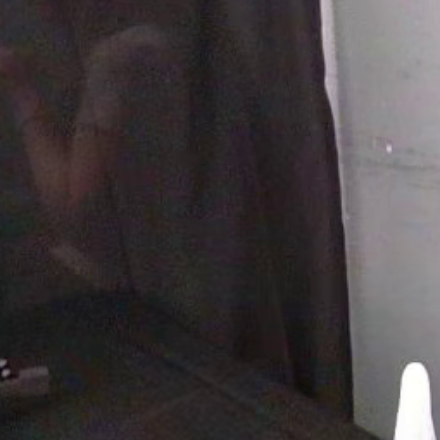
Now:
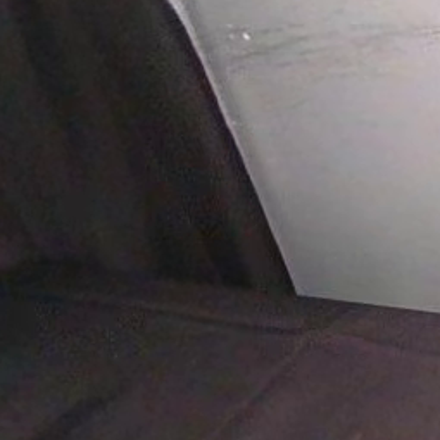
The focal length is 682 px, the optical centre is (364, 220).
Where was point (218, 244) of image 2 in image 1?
[295, 325]
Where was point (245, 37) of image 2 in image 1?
[388, 148]
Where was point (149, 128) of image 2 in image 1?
[268, 201]
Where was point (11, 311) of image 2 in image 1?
[100, 348]
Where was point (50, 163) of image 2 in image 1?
[171, 208]
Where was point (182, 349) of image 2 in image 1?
out of view
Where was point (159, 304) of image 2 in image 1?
[249, 401]
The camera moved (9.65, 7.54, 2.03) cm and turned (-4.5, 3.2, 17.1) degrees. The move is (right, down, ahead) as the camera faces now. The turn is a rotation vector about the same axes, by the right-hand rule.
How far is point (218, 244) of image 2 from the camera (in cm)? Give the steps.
In image 1: (295, 325)
Lens distortion: small
Without the rotation = (295, 325) rotated by (4.5, -3.2, -17.1) degrees = (284, 293)
Parallax in x = 284 - 218 = 66 px
Pixels from centre = 284 - 364 = -80 px
Depth = (focal length * move right - pixels from centre * move ahead) / parallax = (682 * 9.65 - (-80) * 2.03) / 66 = (6581.3 - (-162.4)) / 66 = 6743.7 / 66 = 102.2 cm
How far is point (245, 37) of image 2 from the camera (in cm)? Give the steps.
In image 1: (388, 148)
Lens distortion: small
Without the rotation = (388, 148) rotated by (4.5, -3.2, -17.1) degrees = (320, 96)
Parallax in x = 320 - 245 = 75 px
Pixels from centre = 320 - 364 = -44 px
Depth = (focal length * move right - pixels from centre * move ahead) / parallax = (682 * 9.65 - (-44) * 2.03) / 75 = (6581.3 - (-89.32)) / 75 = 6670.62 / 75 = 88.9 cm
